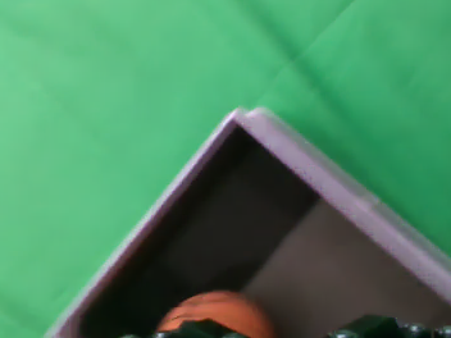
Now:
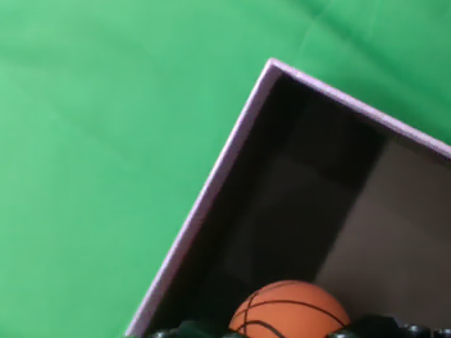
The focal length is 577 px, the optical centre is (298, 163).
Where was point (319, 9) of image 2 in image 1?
[296, 53]
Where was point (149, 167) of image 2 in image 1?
[112, 158]
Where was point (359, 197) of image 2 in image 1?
[292, 231]
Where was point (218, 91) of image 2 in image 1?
[189, 105]
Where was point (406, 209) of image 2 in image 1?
[331, 250]
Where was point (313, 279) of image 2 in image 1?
[236, 293]
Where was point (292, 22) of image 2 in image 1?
[270, 59]
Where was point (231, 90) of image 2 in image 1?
[201, 107]
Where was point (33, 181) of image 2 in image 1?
[3, 146]
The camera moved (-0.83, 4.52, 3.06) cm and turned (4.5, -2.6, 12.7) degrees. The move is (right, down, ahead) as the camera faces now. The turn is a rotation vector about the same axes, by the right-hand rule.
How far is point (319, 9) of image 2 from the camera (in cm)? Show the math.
Match in image 1: (296, 53)
Lens distortion: small
Corrected for the turn = (296, 53) rotated by (-4.5, 2.6, -12.7) degrees = (303, 99)
Disparity in y = 99 - 9 = 90 px
Pixels from centre = 99 - 163 = -64 px
Depth = (focal length * move down - pixels from centre * move ahead) / disparity = (577 * 4.52 - (-64) * 3.06) / 90 = (2608.04 - (-195.84)) / 90 = 2803.88 / 90 = 31.2 cm
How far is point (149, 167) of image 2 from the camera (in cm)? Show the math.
Match in image 1: (112, 158)
Lens distortion: small
Corrected for the turn = (112, 158) rotated by (-4.5, 2.6, -12.7) degrees = (148, 241)
Disparity in y = 241 - 167 = 74 px
Pixels from centre = 241 - 163 = 78 px
Depth = (focal length * move down - pixels from centre * move ahead) / disparity = (577 * 4.52 - 78 * 3.06) / 74 = (2608.04 - 238.68) / 74 = 2369.36 / 74 = 32.0 cm
